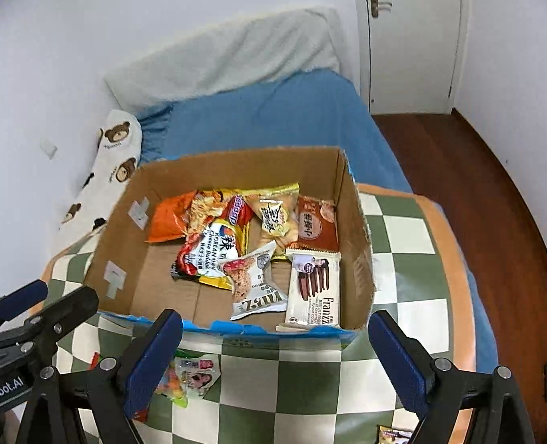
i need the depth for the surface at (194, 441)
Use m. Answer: About 0.224 meters.
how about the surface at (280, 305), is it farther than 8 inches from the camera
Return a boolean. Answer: true
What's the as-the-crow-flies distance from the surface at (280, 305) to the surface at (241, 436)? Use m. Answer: approx 0.187 meters
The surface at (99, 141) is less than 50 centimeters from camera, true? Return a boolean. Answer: false
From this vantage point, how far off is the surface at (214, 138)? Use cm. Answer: 107.1 centimeters.
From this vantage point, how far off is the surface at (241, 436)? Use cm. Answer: Approximately 22.4 centimeters.
